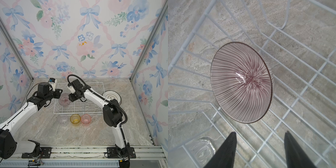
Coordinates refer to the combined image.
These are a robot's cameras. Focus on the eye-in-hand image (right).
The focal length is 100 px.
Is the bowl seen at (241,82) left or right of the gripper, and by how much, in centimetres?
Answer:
Approximately 3.3 cm left.
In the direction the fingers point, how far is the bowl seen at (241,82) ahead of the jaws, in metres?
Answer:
Approximately 0.100 m.
